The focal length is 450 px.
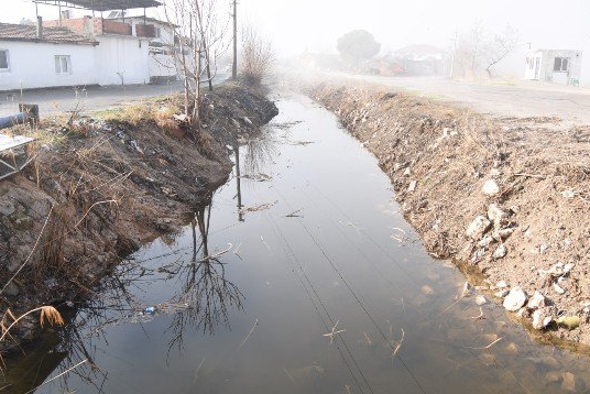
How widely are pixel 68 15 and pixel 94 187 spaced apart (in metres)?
32.6

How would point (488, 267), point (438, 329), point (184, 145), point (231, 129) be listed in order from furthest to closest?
1. point (231, 129)
2. point (184, 145)
3. point (488, 267)
4. point (438, 329)

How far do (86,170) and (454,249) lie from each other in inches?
230

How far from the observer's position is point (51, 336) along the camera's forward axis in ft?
15.8

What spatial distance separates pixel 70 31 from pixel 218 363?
25.3 metres

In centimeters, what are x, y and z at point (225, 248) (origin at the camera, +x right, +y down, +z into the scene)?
(-110, 80, 709)

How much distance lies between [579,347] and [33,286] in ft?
19.1

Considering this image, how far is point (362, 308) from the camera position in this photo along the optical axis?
5.43 meters

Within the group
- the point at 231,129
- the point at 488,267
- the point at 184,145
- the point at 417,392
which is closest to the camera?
the point at 417,392

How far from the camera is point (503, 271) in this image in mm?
5763

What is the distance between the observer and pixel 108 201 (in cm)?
650

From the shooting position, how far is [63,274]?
5458 mm

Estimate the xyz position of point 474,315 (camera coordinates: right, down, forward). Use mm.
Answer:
(2086, 1370, 5188)

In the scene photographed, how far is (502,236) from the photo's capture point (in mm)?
6211

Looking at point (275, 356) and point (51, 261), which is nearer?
point (275, 356)

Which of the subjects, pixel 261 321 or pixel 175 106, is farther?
pixel 175 106

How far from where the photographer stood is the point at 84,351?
15.3ft

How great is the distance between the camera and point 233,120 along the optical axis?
54.1 feet

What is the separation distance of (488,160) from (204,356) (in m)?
5.87

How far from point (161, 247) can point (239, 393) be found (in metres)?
3.53

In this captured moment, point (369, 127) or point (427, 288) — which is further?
point (369, 127)

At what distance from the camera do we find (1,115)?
1116cm

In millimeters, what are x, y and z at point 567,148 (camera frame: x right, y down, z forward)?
(4735, -852, 7716)
